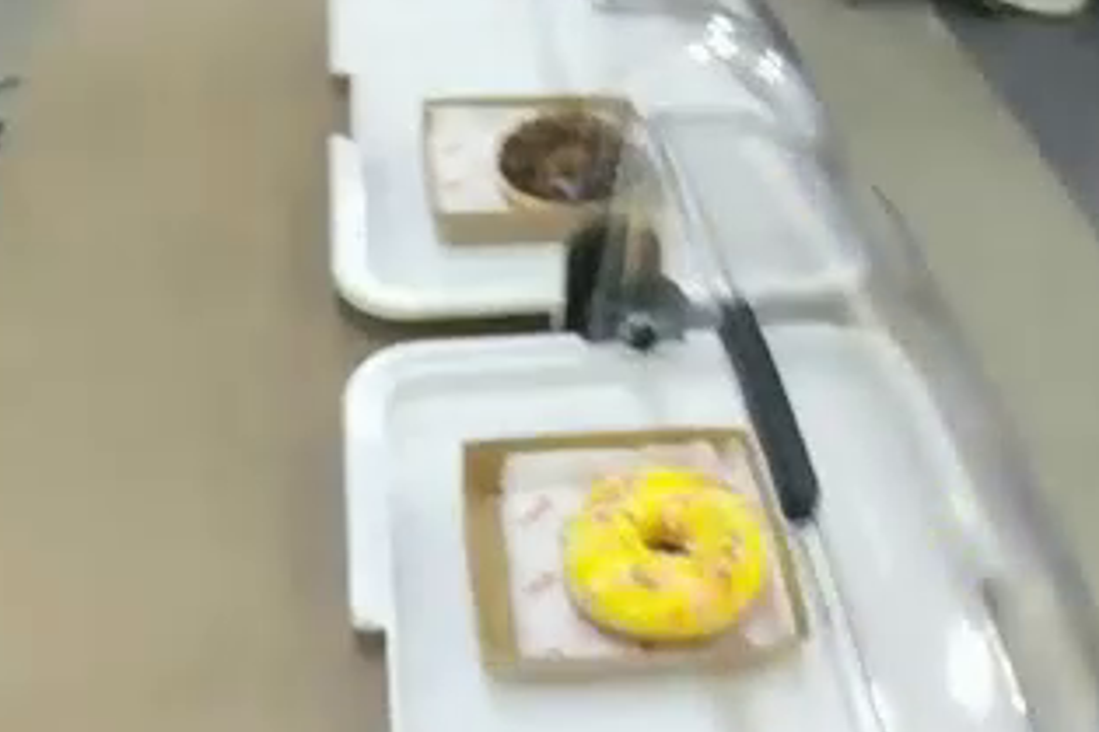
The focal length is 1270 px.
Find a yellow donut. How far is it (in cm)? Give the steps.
Position in the image: (666, 555)
Edge pixels: (565, 556), (768, 556)
Size in the image = 768 − 565 = 203 px
Real size ≈ 9.2 cm
Depth = focal length × real size ÷ size in the image = 1270 × 9.2 ÷ 203 = 57.6 cm
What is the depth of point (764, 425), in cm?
37.5
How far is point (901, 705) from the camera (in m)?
0.320
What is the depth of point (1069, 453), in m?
1.782
